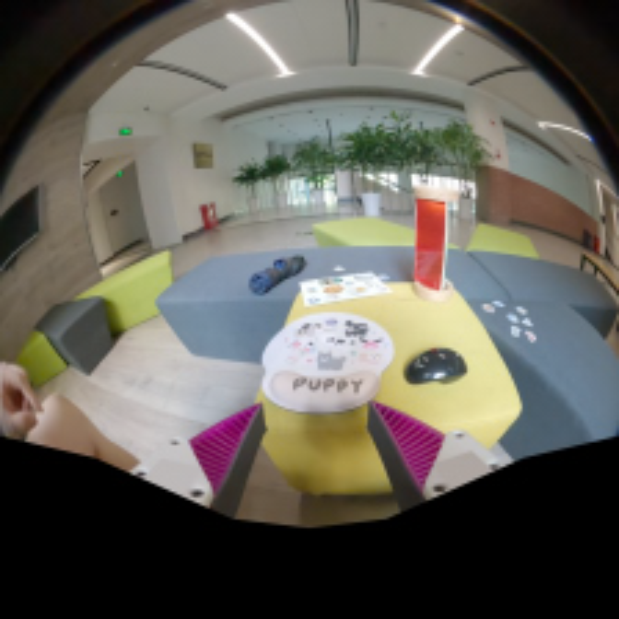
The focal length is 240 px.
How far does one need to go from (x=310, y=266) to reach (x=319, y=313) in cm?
40.8

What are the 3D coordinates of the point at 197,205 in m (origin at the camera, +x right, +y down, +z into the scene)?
(-2.400, -2.203, 4.432)

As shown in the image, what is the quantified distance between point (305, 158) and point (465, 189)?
3831 millimetres

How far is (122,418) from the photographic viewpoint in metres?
0.726

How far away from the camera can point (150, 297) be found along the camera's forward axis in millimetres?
1425

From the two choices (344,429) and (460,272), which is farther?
(460,272)

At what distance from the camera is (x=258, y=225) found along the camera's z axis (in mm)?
4304

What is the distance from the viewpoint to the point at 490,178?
121.48 inches

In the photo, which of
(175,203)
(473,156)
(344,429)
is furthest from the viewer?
(175,203)

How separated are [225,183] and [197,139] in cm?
151.4

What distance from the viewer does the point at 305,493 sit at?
19.96 inches

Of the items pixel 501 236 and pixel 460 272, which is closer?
pixel 460 272

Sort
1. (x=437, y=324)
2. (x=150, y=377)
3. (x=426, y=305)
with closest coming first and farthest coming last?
1. (x=437, y=324)
2. (x=426, y=305)
3. (x=150, y=377)

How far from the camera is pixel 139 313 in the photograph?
141.2 centimetres

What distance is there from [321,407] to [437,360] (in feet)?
0.598

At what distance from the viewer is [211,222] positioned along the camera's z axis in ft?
15.550

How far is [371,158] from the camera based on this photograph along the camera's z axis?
3.222 m

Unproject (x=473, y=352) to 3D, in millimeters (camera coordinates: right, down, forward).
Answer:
(288, 76, 348)

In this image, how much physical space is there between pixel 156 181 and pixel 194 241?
1.610 m

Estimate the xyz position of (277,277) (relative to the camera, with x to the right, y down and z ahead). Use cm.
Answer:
(-10.4, -10.1, 77.5)

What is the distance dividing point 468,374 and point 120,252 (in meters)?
7.571

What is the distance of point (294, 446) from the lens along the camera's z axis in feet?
1.021

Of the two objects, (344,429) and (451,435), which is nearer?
(451,435)
